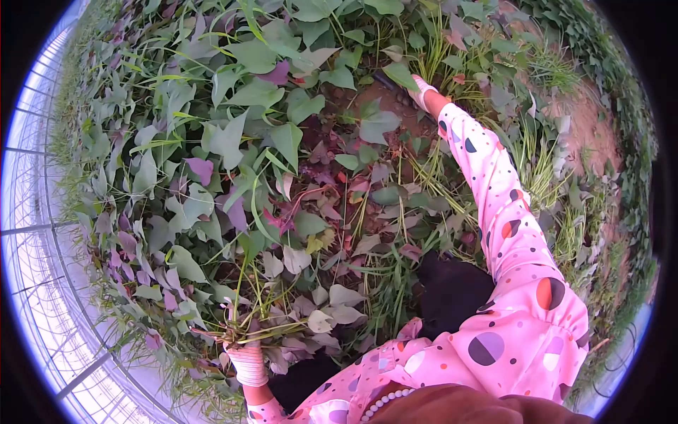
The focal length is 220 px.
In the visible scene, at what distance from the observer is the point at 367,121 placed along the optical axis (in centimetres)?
34.7

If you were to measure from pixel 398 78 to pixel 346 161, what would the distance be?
215mm

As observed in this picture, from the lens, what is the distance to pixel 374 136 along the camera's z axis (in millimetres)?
353

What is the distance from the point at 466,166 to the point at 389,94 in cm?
31.8

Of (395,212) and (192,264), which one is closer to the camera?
(192,264)

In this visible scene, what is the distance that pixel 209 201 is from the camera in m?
0.367

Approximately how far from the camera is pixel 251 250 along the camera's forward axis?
1.430ft

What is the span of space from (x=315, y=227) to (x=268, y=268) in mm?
240

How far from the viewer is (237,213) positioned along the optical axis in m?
0.375

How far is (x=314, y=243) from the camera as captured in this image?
17.93 inches

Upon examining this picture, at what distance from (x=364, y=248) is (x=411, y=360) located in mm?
420

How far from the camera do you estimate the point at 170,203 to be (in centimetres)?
38.1

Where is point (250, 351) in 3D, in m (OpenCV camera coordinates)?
(-0.141, 0.236, 0.287)

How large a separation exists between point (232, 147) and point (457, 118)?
40.1 cm

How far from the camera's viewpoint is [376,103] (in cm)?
32.5

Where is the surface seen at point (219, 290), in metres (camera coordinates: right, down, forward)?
(-0.281, 0.199, 0.453)

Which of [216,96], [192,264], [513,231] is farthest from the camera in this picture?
[192,264]

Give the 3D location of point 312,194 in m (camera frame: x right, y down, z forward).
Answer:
(-0.046, -0.032, 0.444)

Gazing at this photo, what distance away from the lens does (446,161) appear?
52.6 cm

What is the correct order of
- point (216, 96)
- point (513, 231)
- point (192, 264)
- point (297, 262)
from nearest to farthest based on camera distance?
point (513, 231) → point (216, 96) → point (192, 264) → point (297, 262)

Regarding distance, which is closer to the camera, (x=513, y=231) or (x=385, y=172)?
(x=513, y=231)

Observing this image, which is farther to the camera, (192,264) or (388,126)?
(192,264)

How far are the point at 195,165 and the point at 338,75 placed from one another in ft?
1.063
